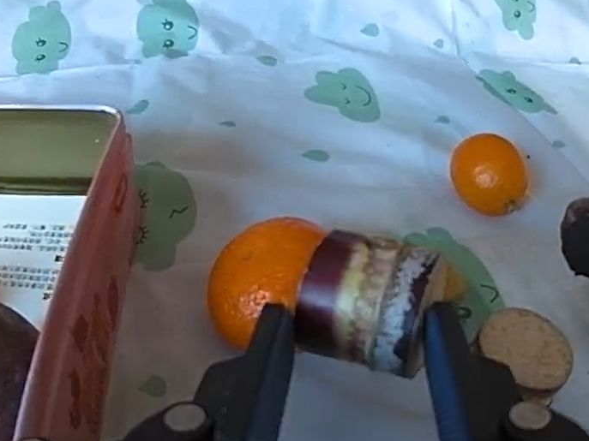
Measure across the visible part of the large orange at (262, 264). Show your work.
Actual size ≈ 4.2 cm
Opposite edges: (229, 345), (281, 218)
Apparent size = √((281 − 229)² + (345 − 218)²) = 137 px
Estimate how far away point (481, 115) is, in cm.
31.6
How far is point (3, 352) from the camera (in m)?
0.10
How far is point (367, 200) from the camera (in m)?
0.24
